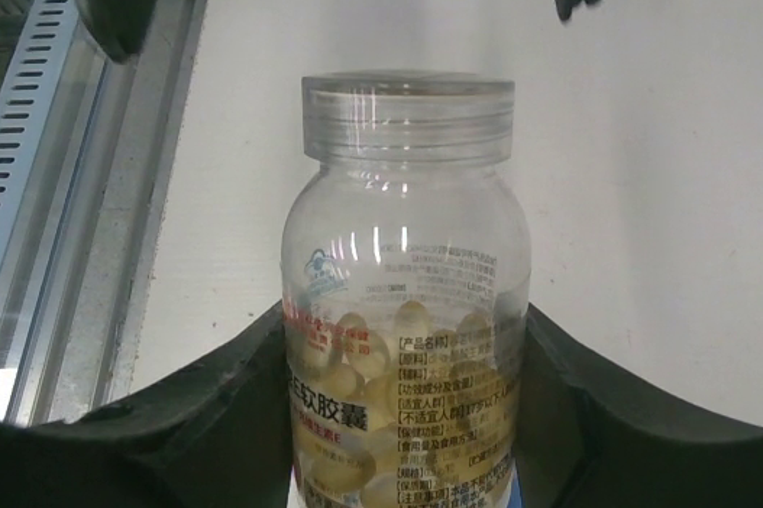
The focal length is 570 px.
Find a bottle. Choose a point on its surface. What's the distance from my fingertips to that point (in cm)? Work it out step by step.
Where the fingertips would meet: at (406, 309), depth ≈ 14.9 cm
Bottle: at (407, 254), depth ≈ 9.5 cm
Forward = object depth - fingertip depth = 9.5 - 14.9 = -5.4 cm
Right of the fingertips ≈ 0.1 cm
Down from the fingertips ≈ -1.6 cm
Straight-line distance = sqrt(forward^2 + right^2 + down^2) = sqrt((-5.4)^2 + 0.1^2 + (-1.6)^2) = 5.6 cm
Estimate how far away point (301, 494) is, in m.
0.119
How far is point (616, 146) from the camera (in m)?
0.353
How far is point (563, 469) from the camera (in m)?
0.091
